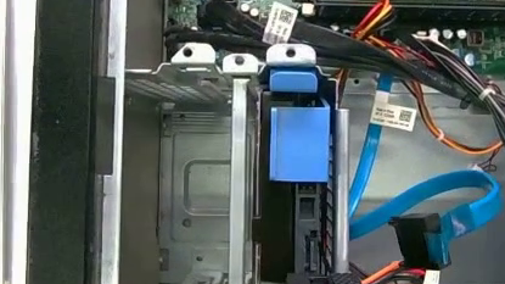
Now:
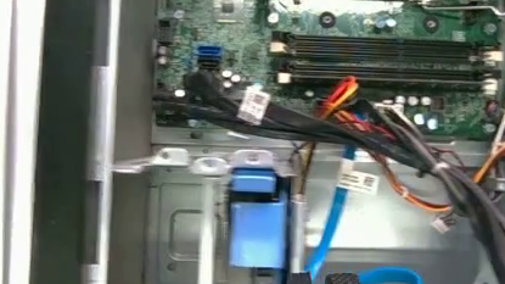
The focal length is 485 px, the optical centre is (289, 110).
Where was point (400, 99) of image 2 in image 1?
[434, 32]
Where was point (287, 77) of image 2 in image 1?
[311, 7]
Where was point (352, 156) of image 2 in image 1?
[386, 88]
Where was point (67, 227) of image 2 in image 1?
[76, 128]
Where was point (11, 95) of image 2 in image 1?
[9, 41]
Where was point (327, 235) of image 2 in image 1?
[362, 175]
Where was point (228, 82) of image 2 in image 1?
[246, 17]
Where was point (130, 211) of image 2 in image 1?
[143, 153]
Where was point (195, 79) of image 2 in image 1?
[213, 5]
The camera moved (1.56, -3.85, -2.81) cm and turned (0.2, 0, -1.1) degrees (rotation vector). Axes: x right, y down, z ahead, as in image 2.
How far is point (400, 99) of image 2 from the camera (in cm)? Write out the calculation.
Match in image 1: (434, 32)
Lens distortion: small
Corrected for the turn = (434, 32) rotated by (-0.2, 0, 1.1) degrees = (435, 37)
Parallax in y = 37 - 99 = -62 px
Pixels from centre = 37 - 110 = -73 px
Depth = (focal length * move down - pixels from centre * move ahead) / parallax = (485 * (-3.85) - (-73) * (-2.81)) / (-62) = (-1867.25 - 205.13) / (-62) = -2072.38 / (-62) = 33.4 cm
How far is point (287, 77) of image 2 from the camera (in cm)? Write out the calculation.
Match in image 1: (311, 7)
Lens distortion: small
Corrected for the turn = (311, 7) rotated by (-0.2, 0, 1.1) degrees = (313, 9)
Parallax in y = 9 - 77 = -68 px
Pixels from centre = 9 - 110 = -101 px
Depth = (focal length * move down - pixels from centre * move ahead) / parallax = (485 * (-3.85) - (-101) * (-2.81)) / (-68) = (-1867.25 - 283.81) / (-68) = -2151.06 / (-68) = 31.6 cm
